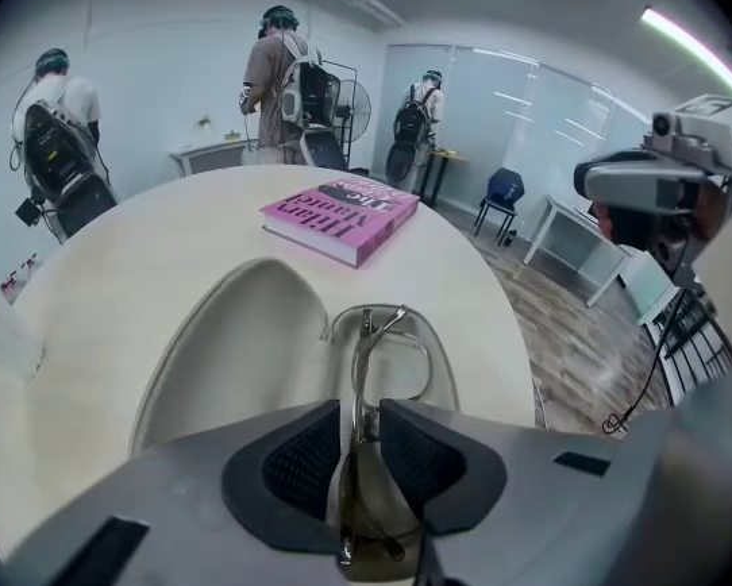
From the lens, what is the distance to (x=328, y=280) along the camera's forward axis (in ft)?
0.70

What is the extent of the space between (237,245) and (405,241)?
0.771 feet

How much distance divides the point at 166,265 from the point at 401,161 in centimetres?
233.2

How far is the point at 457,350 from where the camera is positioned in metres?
0.17

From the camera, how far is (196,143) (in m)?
1.48

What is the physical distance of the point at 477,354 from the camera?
169mm

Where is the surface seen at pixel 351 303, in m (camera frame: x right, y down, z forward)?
(-0.013, 0.010, 0.193)

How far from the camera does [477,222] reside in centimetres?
253.8

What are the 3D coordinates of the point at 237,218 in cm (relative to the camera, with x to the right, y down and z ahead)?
(-20.9, -12.6, 29.0)

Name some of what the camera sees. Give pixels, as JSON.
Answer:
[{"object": "lid", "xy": [237, 361]}, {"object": "glasses", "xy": [363, 340]}]

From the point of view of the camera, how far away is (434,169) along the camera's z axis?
2.80 metres

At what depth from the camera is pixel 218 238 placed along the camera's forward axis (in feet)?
0.80

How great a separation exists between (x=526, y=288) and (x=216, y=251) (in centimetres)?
216.9

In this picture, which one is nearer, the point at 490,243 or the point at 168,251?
the point at 168,251

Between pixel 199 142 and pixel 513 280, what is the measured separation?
3.44 m

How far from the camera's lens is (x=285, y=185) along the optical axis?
428 mm

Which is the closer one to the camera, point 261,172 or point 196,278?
point 196,278

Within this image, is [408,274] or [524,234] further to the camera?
[524,234]
